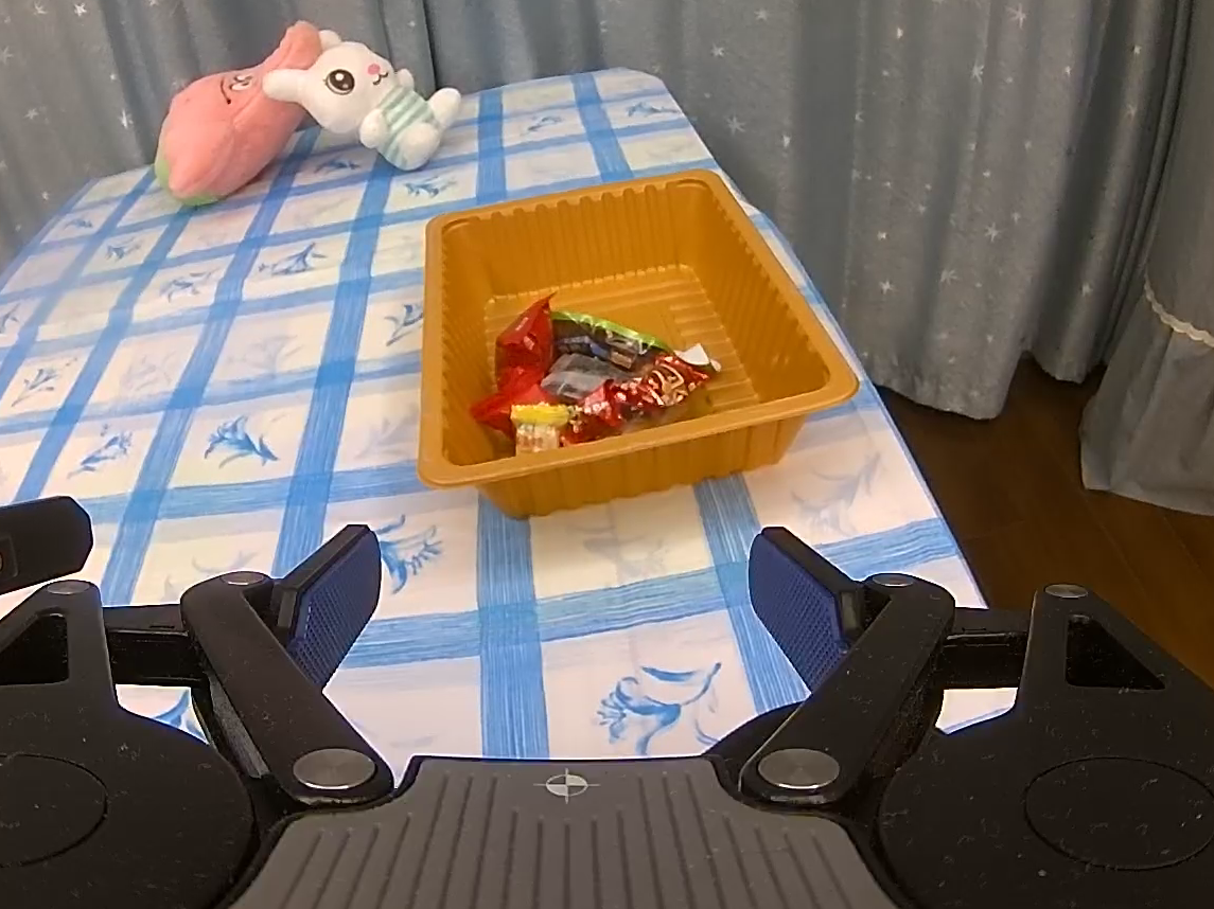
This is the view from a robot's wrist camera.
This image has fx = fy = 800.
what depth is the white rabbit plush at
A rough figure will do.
Close to 727mm.
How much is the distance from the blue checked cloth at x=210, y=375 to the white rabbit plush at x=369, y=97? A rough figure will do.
It comes to 327mm.
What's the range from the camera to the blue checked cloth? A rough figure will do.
Looks like 546mm.
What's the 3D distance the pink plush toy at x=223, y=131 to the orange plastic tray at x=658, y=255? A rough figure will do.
About 471mm apart.
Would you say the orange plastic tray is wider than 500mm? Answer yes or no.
no
